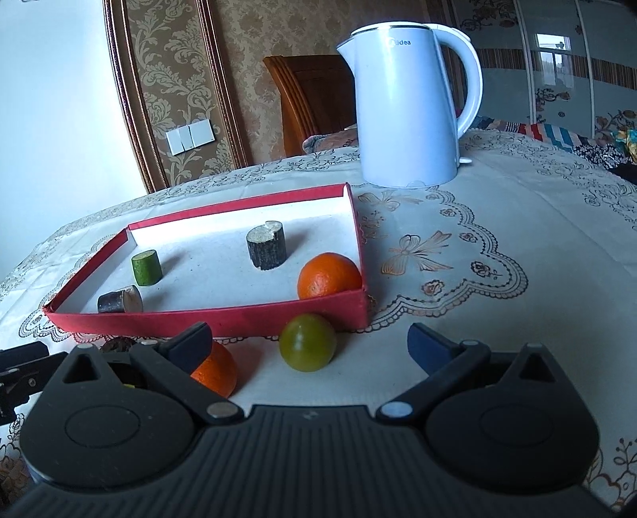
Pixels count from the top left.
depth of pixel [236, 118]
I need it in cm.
109.1 centimetres
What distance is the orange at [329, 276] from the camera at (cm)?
18.3 centimetres
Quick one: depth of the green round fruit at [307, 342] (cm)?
15.6 centimetres
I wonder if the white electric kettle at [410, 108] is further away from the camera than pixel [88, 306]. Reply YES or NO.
YES
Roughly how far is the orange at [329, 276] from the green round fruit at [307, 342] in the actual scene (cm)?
4.5 centimetres
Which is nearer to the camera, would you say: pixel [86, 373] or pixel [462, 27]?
pixel [86, 373]
